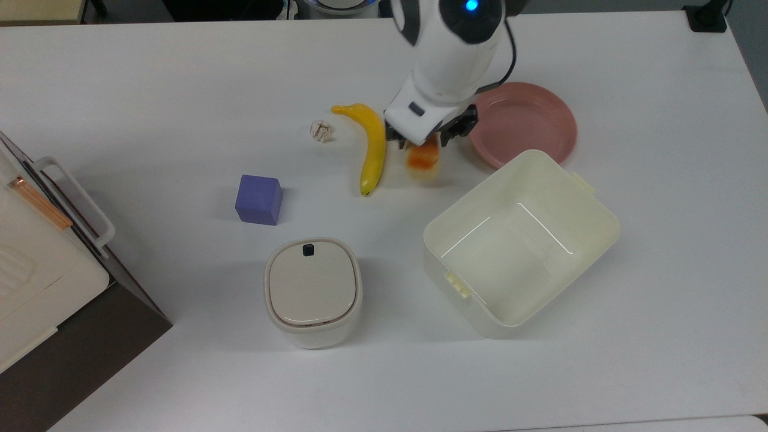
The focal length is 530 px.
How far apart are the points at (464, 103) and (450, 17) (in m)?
0.15
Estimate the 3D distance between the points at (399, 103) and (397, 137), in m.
0.17
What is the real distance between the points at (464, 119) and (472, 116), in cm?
1.5
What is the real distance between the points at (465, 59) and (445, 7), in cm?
5.7
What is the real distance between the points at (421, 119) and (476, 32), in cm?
14.8
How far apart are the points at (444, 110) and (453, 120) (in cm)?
7.9
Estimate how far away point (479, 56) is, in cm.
57.7
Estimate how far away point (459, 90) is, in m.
0.65
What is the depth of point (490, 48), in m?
0.58
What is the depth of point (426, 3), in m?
0.58
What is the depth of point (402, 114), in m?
0.68
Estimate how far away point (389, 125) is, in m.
0.79
